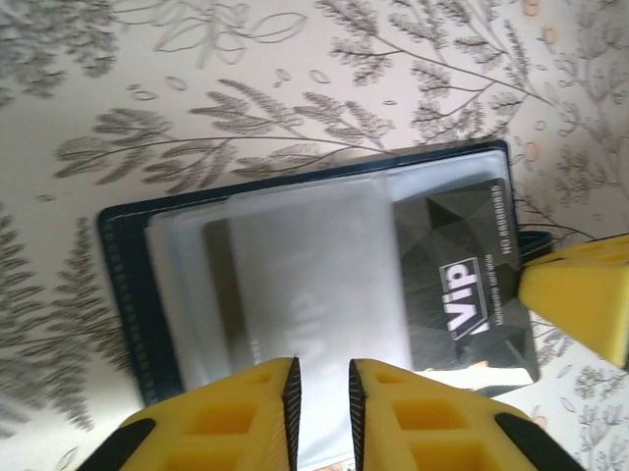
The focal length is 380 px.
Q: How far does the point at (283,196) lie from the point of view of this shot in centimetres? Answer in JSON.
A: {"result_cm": 11.9}
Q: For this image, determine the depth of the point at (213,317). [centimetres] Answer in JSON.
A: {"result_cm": 11.2}
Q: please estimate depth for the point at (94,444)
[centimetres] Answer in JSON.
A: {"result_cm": 11.2}
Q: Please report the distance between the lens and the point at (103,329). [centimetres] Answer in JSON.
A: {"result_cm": 11.1}
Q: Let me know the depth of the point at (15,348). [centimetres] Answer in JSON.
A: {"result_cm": 10.3}
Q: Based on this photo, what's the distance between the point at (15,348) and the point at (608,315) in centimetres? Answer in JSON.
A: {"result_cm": 17.8}
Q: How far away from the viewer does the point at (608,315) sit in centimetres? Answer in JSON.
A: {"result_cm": 12.3}
